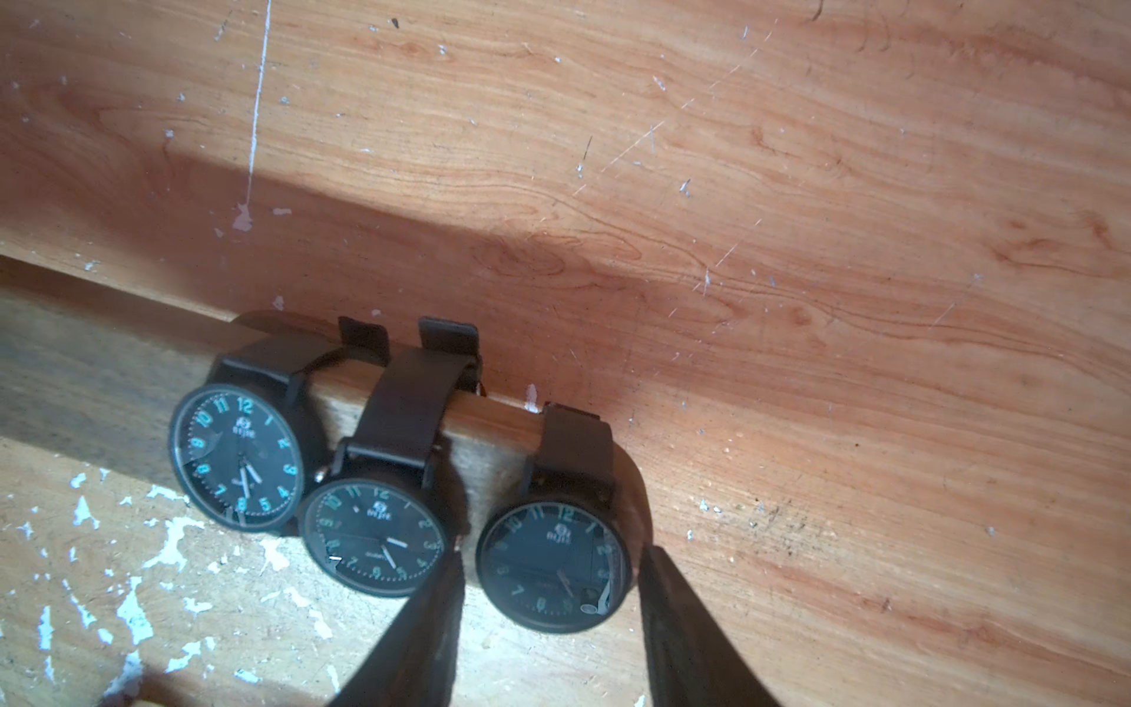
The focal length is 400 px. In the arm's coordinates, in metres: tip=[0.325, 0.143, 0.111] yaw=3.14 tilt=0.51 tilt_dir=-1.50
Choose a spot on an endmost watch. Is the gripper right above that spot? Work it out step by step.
Endmost watch: pixel (551, 563)
Where the gripper would land: (556, 562)
Offset right in the picture ≈ -0.001 m
Offset up in the picture ≈ 0.000 m
Picture right, in the arm's axes = (cos(yaw), sin(yaw)) = (cos(3.14), sin(3.14)) = (-1.000, 0.002)
Picture up, in the arm's axes = (-sin(yaw), cos(yaw)) = (-0.002, -1.000)
Move = offset right × picture right + offset up × picture up = -0.001 × (-1.000, 0.002) + 0.000 × (-0.002, -1.000) = (0.001, 0.000) m
Target = tip + move = (0.325, 0.143) + (0.001, 0.000) = (0.326, 0.143) m
Distance to move = √(0.001² + 0.000²) = 0.001 m
Lined up (within 0.02 m)? 0.001 < 0.02, so yes
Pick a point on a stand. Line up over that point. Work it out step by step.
Stand: pixel (495, 440)
Where the gripper would land: (556, 562)
Offset right in the picture ≈ -0.017 m
Offset up in the picture ≈ 0.027 m
Picture right, in the arm's axes = (cos(yaw), sin(yaw)) = (cos(3.14), sin(3.14)) = (-1.000, 0.002)
Picture up, in the arm's axes = (-sin(yaw), cos(yaw)) = (-0.002, -1.000)
Move = offset right × picture right + offset up × picture up = -0.017 × (-1.000, 0.002) + 0.027 × (-0.002, -1.000) = (0.017, -0.027) m
Target = tip + move = (0.325, 0.143) + (0.017, -0.027) = (0.342, 0.116) m
Distance to move = √(0.017² + (-0.027)²) = 0.032 m
Lined up before the move (within 0.02 m)? 0.032 ≥ 0.02, so no
